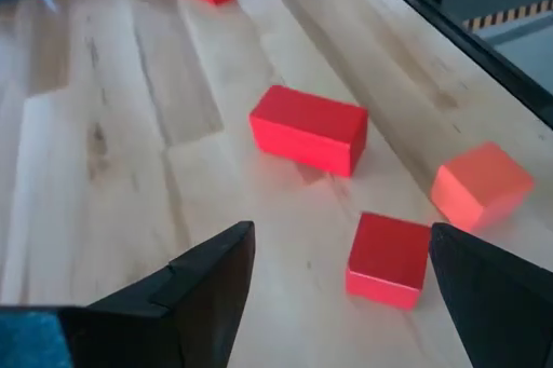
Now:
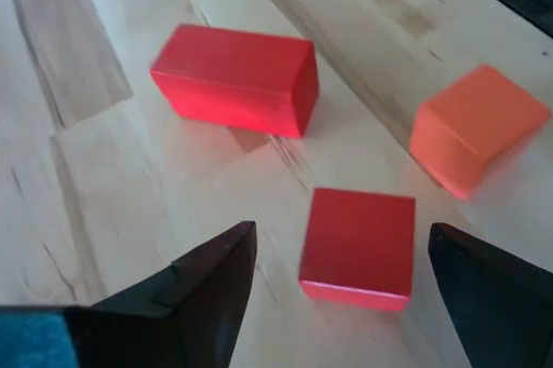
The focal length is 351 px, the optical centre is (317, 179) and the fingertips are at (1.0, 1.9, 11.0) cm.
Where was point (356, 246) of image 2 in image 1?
[388, 252]
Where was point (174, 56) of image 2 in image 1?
[267, 107]
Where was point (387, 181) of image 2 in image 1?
[411, 215]
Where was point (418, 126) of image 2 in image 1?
[438, 180]
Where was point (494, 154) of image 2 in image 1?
[490, 206]
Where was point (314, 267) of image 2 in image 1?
[358, 262]
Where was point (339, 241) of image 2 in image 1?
[377, 248]
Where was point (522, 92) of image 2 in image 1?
[515, 164]
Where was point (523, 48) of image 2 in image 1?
[524, 130]
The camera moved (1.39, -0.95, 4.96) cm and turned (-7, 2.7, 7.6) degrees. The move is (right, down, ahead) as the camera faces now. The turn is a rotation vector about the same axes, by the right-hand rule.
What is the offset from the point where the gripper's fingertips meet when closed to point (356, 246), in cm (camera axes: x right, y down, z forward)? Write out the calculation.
Same point in image 1: (388, 252)
Lens distortion: small
Corrected for the turn = (388, 252) rotated by (7, -2.7, -7.6) degrees = (376, 199)
Disparity in y = 199 - 246 = -47 px
Pixels from centre = 199 - 179 = 20 px
Depth = (focal length × move down - pixels from centre × move ahead) / disparity = (351 × (-0.95) - 20 × 4.96) / (-47) = (-333.45 - 99.2) / (-47) = -432.65 / (-47) = 9.2 cm
Right of the camera = (x - centre x) × depth / focal length = (356 - 317) × 9.2 / 351 = 1.0 cm
Down from the camera = (y - centre y) × depth / focal length = (246 - 179) × 9.2 / 351 = 1.8 cm
Offset = (right, down, depth) - fingertips = (1.0, 1.8, 9.2) - (1.0, 1.9, 11.0) = (0.0, -0.1, -1.8) cm
Would the fingertips close on that exact spot? yes
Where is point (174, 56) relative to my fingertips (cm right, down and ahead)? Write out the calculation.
Same point in image 1: (267, 107)
Lens distortion: small
Corrected for the turn = (267, 107) rotated by (7, -2.7, -7.6) degrees = (236, 69)
Disparity in x = 236 - 174 = 62 px
Pixels from centre = 236 - 317 = -81 px
Depth = (focal length × move right - pixels from centre × move ahead) / disparity = (351 × 1.39 - (-81) × 4.96) / 62 = (487.89 - (-401.76)) / 62 = 889.65 / 62 = 14.3 cm
Right of the camera = (x - centre x) × depth / focal length = (174 - 317) × 14.3 / 351 = -5.8 cm
Down from the camera = (y - centre y) × depth / focal length = (56 - 179) × 14.3 / 351 = -5.0 cm
Offset = (right, down, depth) - fingertips = (-5.8, -5.0, 14.3) - (1.0, 1.9, 11.0) = (-6.8, -6.9, 3.3) cm
Would the fingertips close on that exact spot? no
